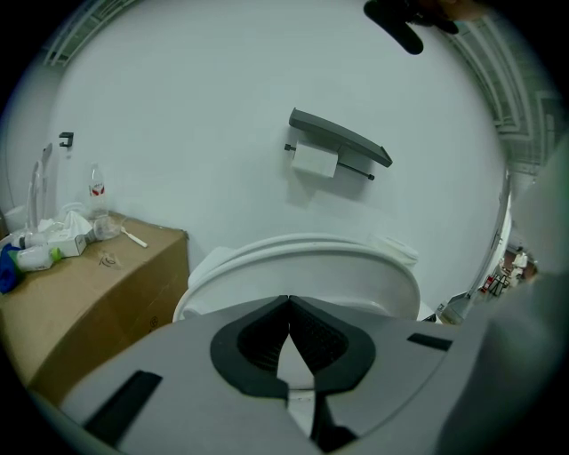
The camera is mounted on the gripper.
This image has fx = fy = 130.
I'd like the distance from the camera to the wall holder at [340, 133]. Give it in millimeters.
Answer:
around 265 mm
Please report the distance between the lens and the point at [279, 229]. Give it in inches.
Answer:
around 16.3 in
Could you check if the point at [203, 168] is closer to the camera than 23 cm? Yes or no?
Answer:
no
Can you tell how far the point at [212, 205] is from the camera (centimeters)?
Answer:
around 37.9 cm
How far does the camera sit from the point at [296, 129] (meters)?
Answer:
around 0.325 m
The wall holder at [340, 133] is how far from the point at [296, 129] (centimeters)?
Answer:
around 12.7 cm
